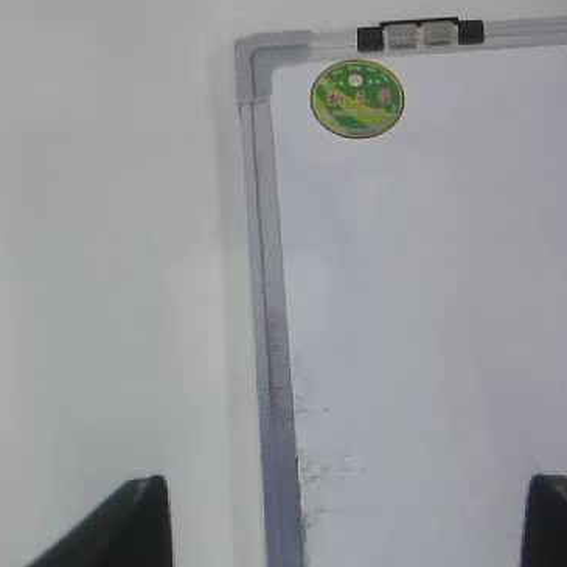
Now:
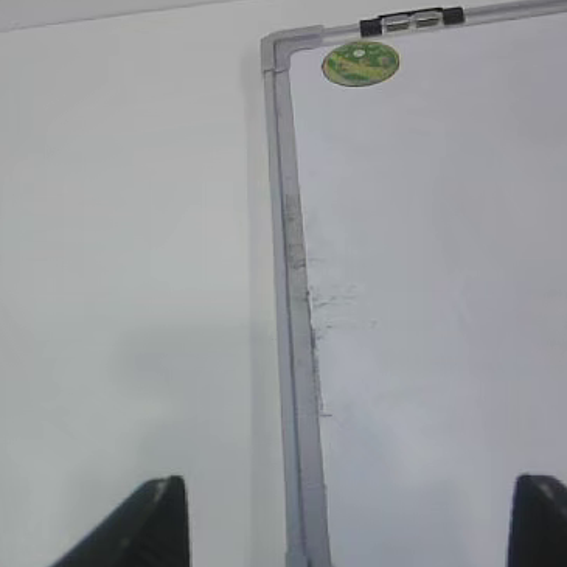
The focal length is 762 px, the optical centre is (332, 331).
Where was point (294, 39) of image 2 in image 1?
[276, 49]
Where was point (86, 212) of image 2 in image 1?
[30, 305]
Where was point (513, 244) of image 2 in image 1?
[522, 408]
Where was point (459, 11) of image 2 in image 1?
[478, 26]
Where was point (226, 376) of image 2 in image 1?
out of view
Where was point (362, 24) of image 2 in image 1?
[360, 32]
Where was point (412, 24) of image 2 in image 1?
[421, 40]
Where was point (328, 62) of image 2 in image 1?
[318, 92]
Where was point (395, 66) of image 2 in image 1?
[399, 107]
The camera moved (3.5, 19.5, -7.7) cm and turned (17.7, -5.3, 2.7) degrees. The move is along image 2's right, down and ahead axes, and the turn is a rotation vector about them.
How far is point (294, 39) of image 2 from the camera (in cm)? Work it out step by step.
Match in image 1: (276, 49)
Lens distortion: small
Without the rotation = (276, 49) rotated by (-17.7, 5.3, -2.7) degrees = (341, 298)
Parallax in y = 298 − 39 = 259 px
Pixels from centre = 298 − 331 = -33 px
Depth = (focal length × move down − pixels from centre × move ahead) / parallax = (762 × 19.5 − (-33) × (-7.7)) / 259 = (14859 − 254.1) / 259 = 14604.9 / 259 = 56.4 cm
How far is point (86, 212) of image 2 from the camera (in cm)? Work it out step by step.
Match in image 1: (30, 305)
Lens distortion: small
Without the rotation = (30, 305) rotated by (-17.7, 5.3, -2.7) degrees = (104, 556)
Parallax in y = 556 − 212 = 344 px
Pixels from centre = 556 − 331 = 225 px
Depth = (focal length × move down − pixels from centre × move ahead) / parallax = (762 × 19.5 − 225 × (-7.7)) / 344 = (14859 − (-1732.5)) / 344 = 16591.5 / 344 = 48.2 cm
